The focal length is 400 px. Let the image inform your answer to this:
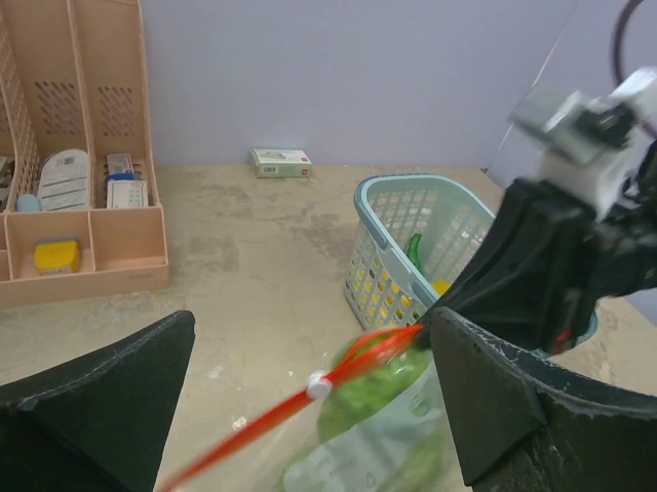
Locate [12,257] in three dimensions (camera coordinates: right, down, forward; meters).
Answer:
(-0.362, 0.009, 0.445)

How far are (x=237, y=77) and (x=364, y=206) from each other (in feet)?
1.30

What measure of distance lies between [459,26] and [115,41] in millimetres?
634

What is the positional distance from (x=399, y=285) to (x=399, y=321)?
0.181ft

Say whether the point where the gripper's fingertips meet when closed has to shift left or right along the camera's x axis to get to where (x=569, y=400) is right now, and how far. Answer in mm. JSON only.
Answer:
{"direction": "right", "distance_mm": 48}

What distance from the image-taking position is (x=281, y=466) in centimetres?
40.0

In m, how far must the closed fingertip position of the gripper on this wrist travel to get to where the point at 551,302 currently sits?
0.17

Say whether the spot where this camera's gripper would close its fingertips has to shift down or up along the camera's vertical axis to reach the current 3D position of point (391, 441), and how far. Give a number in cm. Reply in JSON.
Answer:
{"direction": "down", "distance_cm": 10.3}

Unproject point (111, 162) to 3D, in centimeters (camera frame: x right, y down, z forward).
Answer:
(-38.0, -14.9, 67.7)

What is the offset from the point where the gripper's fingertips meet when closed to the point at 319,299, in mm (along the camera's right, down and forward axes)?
(-12, 49, 436)

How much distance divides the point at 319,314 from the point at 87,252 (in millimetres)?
310

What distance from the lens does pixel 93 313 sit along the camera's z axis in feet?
1.57

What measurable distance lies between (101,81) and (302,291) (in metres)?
0.46

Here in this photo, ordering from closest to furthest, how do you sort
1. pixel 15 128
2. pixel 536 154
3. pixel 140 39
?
pixel 15 128 → pixel 140 39 → pixel 536 154

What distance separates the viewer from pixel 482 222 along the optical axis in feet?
1.83

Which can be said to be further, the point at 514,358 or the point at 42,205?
the point at 42,205

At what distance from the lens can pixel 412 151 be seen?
97.1 centimetres

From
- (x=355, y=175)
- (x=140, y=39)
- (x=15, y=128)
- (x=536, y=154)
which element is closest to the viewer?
(x=15, y=128)

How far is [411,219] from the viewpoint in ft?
2.00

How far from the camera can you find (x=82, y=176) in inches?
22.45

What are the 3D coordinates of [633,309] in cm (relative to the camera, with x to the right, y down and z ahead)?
(57.7, 11.5, 75.9)

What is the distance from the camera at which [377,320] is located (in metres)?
0.51

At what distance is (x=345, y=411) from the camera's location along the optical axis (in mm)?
265

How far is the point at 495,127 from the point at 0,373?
3.532 ft

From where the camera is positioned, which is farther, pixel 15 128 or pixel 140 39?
pixel 140 39

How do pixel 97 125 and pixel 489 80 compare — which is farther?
pixel 489 80

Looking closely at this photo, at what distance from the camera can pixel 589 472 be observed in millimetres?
60
